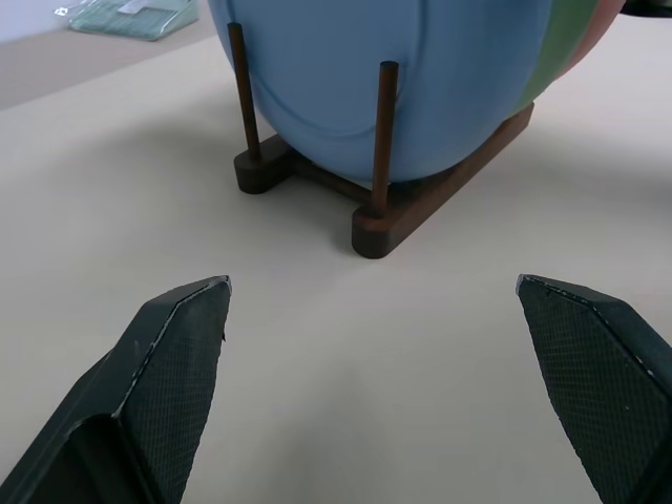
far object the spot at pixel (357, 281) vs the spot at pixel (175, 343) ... The spot at pixel (357, 281)
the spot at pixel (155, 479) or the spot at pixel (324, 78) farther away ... The spot at pixel (324, 78)
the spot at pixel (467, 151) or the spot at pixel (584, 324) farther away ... The spot at pixel (467, 151)
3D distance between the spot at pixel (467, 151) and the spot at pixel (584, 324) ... 141 mm
